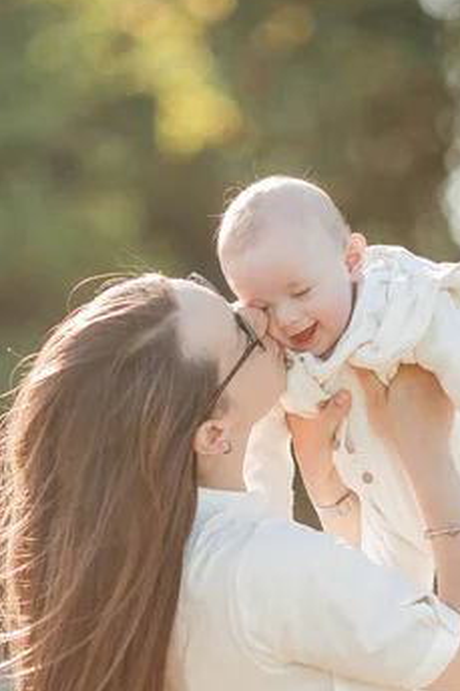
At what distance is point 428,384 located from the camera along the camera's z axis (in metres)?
5.44

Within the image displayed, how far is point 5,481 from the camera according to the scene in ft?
15.8

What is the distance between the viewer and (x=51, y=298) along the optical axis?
25466mm

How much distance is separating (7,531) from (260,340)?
0.35 metres

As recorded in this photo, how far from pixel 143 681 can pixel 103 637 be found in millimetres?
64

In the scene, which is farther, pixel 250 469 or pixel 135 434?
pixel 250 469

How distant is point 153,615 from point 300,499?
2171 centimetres

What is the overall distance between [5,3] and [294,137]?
155 inches

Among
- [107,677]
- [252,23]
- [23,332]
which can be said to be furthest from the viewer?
[252,23]

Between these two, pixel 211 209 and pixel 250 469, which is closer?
pixel 250 469

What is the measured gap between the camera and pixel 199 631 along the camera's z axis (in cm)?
442

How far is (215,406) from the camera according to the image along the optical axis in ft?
14.9

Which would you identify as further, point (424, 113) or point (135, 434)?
point (424, 113)

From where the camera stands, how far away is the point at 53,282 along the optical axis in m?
25.3

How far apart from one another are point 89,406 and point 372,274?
4.40 ft

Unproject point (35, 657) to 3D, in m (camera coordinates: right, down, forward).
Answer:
(-0.21, 0.34, 4.56)

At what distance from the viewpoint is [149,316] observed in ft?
14.8

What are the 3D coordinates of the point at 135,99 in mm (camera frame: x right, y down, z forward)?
(-607, -1581, 27195)

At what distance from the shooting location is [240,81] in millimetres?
29480

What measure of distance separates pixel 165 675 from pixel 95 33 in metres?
22.2

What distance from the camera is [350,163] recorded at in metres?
30.9

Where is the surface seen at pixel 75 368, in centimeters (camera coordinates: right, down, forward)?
(-16, 2, 451)

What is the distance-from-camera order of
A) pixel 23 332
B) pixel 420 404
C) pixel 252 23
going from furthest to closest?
1. pixel 252 23
2. pixel 23 332
3. pixel 420 404
